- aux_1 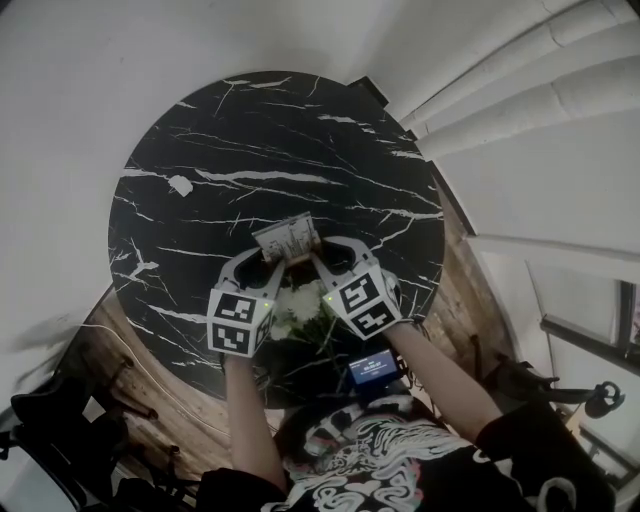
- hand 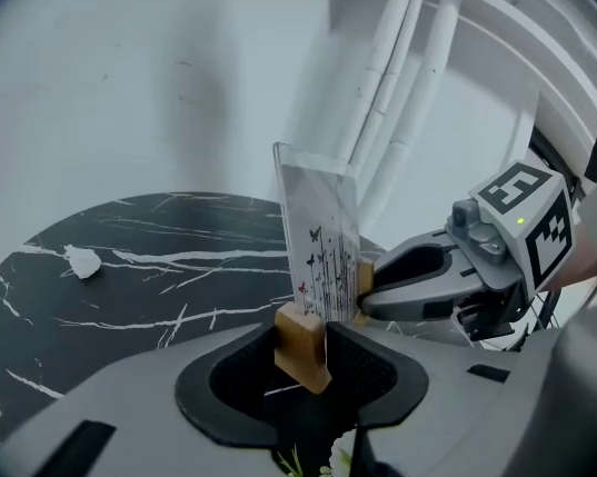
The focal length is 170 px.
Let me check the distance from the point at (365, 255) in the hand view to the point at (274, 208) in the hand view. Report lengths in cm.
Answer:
24.3 centimeters
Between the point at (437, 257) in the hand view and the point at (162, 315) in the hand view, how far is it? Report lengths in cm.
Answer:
26.7 centimeters
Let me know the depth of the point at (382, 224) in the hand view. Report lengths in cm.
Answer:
71.4 centimeters
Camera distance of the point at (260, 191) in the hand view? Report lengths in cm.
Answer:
70.1 centimeters
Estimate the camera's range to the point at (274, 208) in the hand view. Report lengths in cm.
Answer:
41.6 centimeters
